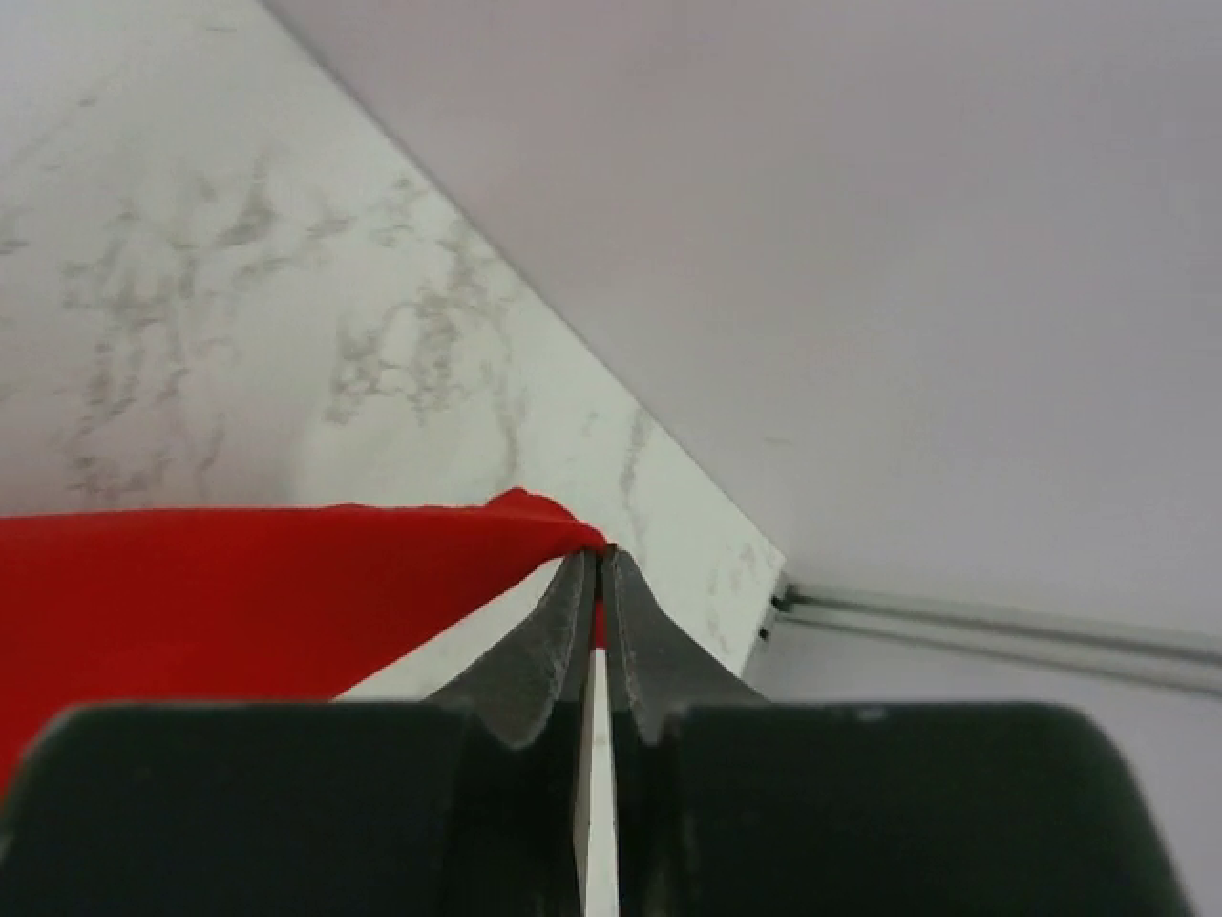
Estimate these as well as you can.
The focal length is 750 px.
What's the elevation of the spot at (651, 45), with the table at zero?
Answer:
16.2 centimeters.
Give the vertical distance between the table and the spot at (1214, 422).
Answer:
29.9 centimeters.
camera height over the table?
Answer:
35.2 centimeters.
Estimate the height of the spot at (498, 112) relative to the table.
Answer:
7.3 centimeters.
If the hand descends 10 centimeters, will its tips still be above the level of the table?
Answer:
Yep.
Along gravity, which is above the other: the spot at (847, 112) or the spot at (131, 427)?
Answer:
The spot at (847, 112).
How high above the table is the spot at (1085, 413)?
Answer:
25.4 centimeters.
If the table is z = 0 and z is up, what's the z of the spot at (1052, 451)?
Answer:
23.4 centimeters.
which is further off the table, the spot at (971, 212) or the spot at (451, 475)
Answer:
The spot at (971, 212).
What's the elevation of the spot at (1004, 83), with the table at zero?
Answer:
26.7 centimeters.
